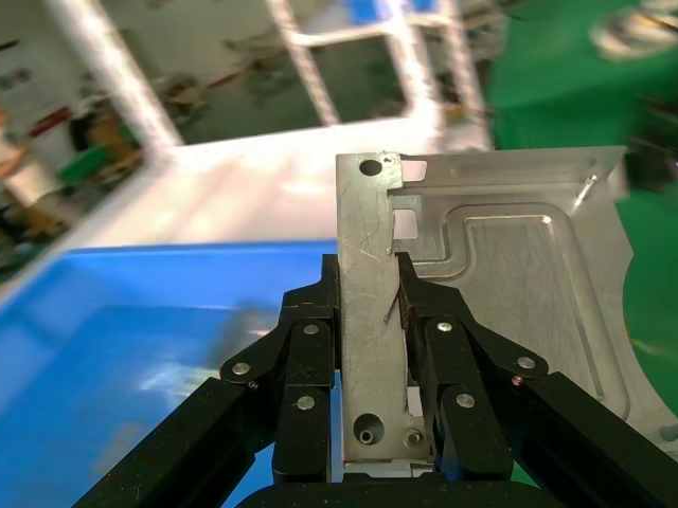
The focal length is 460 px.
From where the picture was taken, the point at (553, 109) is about 4.2 ft away.
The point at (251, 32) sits 14.0 ft from the camera.
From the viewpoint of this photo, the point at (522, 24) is 4.9 ft away.
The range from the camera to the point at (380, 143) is 2.0 ft.
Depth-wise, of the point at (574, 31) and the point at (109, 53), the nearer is the point at (109, 53).
